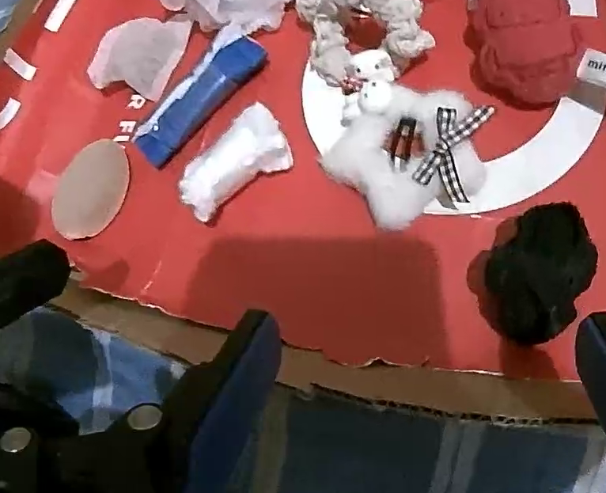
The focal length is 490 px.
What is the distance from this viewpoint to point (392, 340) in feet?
0.542

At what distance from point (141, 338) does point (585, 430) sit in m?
0.150

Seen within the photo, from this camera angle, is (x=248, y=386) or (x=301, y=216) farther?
(x=301, y=216)

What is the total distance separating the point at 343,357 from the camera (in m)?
0.168

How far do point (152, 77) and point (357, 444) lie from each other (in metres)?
0.208

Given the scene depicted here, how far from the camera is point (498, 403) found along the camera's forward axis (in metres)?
0.120

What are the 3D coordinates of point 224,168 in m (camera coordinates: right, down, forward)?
(-0.031, -0.029, 0.187)

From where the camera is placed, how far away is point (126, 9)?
10.86 inches

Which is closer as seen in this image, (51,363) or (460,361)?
(460,361)

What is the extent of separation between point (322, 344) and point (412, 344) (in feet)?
0.105

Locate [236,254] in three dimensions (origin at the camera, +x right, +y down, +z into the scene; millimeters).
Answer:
(-27, 3, 198)

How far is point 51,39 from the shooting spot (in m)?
0.264

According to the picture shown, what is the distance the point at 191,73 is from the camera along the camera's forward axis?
22.0cm

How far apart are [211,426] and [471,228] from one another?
0.122 meters

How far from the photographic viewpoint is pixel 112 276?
21.2 cm

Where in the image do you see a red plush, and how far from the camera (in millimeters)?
(520, 43), 159 millimeters

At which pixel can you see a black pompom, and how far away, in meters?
(540, 272), 0.128 meters

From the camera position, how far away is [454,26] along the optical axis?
8.00 inches

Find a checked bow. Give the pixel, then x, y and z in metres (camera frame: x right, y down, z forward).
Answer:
[445, 146], at (0.050, -0.036, 0.166)
